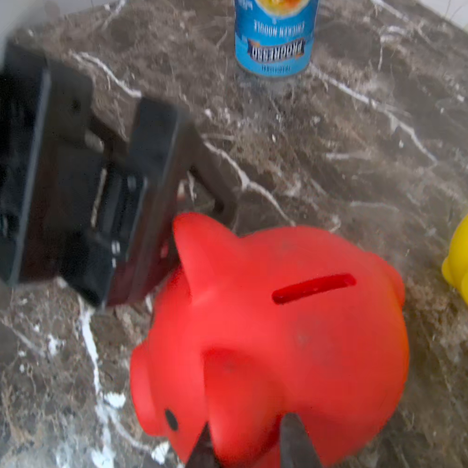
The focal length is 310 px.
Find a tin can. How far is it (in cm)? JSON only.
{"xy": [275, 3], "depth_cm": 27.7}
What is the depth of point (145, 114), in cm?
10.2
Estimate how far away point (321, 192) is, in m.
0.267
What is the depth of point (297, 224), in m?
0.251
